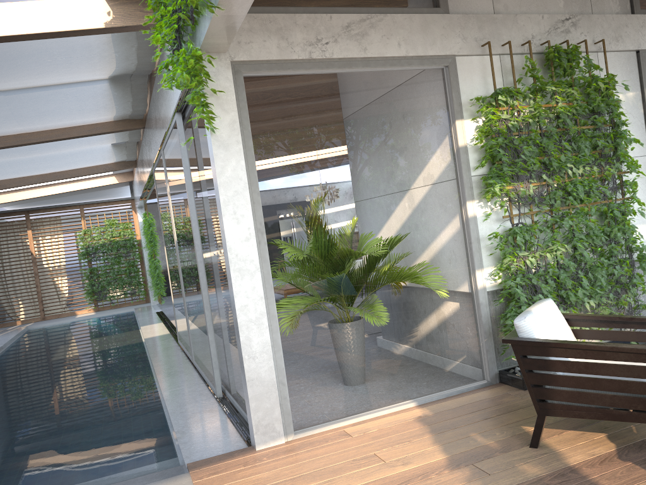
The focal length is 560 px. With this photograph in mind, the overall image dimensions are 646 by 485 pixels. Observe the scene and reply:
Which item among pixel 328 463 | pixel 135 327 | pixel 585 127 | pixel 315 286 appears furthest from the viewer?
pixel 135 327

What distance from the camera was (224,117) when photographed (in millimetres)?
3789

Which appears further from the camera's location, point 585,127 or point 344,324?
point 585,127

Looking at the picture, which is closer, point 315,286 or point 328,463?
point 328,463

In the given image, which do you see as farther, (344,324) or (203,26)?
(344,324)

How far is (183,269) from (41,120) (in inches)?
122

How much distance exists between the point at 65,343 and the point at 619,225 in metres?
9.85

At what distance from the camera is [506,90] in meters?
4.38

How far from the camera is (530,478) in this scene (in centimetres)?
291

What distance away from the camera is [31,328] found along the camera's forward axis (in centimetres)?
1455

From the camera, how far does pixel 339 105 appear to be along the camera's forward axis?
163 inches

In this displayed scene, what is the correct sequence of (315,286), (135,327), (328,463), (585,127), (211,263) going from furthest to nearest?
(135,327) → (211,263) → (585,127) → (315,286) → (328,463)

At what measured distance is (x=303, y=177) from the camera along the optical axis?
403 cm

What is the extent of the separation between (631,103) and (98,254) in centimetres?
1429

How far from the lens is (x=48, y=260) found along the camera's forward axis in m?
15.7

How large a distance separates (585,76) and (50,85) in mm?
5833

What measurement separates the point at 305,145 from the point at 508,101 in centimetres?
168

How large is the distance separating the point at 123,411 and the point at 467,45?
4.64 metres

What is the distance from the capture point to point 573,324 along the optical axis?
12.4 feet

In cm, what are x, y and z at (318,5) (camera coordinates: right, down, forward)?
(-3, -174, 411)

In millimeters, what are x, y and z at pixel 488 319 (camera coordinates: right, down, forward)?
(1333, 617, 4504)

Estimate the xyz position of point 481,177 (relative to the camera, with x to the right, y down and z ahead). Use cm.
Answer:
(128, -52, 454)

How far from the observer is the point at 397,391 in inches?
167
